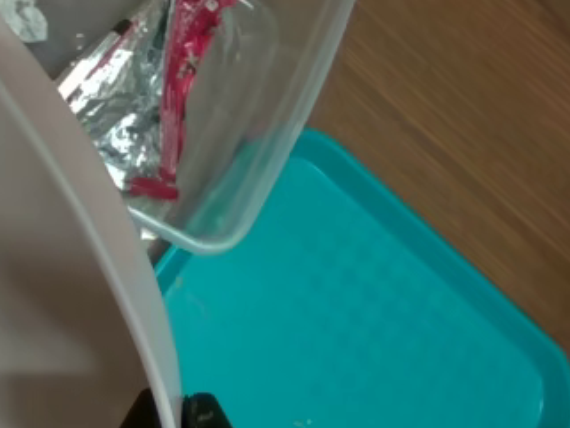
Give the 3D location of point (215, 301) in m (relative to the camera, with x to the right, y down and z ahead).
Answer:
(-0.041, 0.050, 0.333)

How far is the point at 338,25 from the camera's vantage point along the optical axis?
263 mm

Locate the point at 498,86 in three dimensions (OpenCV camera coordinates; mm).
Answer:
(155, -95, 464)

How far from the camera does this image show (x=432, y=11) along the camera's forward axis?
44.2 cm

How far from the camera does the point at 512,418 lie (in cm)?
42.9

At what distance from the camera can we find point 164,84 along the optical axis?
299 mm

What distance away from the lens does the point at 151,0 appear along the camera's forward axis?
29.1cm

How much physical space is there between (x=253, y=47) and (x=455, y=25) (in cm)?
17.5

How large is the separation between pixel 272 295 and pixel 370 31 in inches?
7.75

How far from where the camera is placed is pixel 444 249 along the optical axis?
39.8 cm

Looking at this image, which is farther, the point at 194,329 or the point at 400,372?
the point at 400,372

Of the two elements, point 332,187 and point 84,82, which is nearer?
point 84,82

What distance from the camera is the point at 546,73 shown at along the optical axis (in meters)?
0.489

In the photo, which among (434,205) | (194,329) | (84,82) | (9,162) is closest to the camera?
(9,162)

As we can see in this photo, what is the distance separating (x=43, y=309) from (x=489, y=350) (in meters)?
0.386

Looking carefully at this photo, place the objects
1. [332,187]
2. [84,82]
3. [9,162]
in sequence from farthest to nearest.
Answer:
[332,187] → [84,82] → [9,162]

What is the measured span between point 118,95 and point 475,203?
10.69 inches

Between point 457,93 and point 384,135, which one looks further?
point 457,93

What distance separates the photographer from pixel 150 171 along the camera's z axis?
30.1cm

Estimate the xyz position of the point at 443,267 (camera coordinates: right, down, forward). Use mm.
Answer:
(102, 35, 407)

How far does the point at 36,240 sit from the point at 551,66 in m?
0.486

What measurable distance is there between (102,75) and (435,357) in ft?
0.921

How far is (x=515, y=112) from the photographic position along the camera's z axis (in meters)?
0.469
